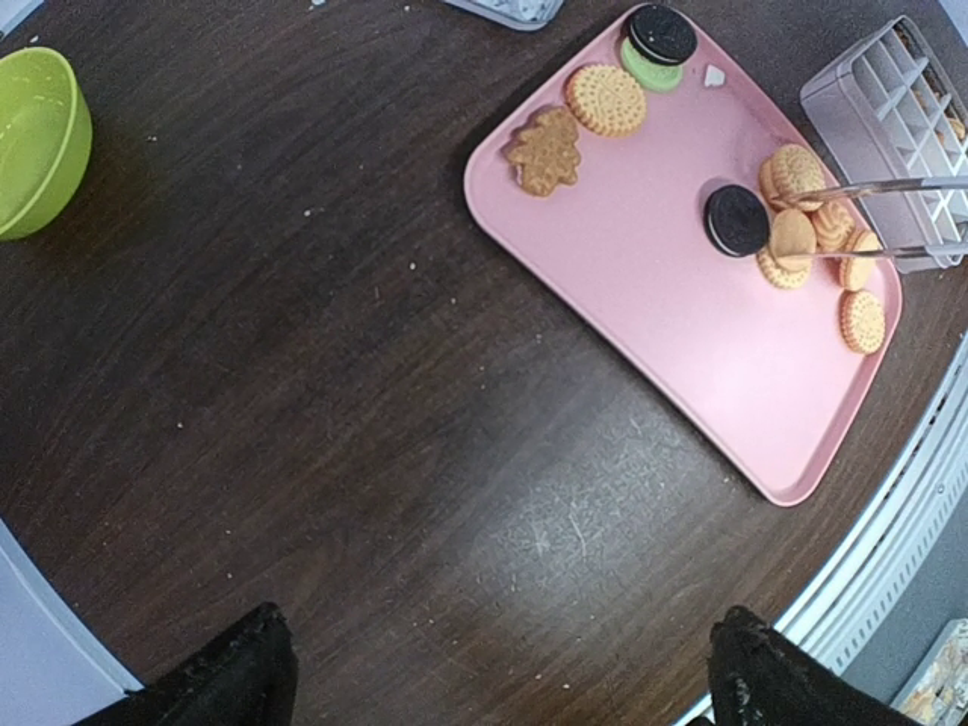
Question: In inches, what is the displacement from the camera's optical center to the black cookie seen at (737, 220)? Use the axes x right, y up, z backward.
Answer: (5.8, 3.9, -11.0)

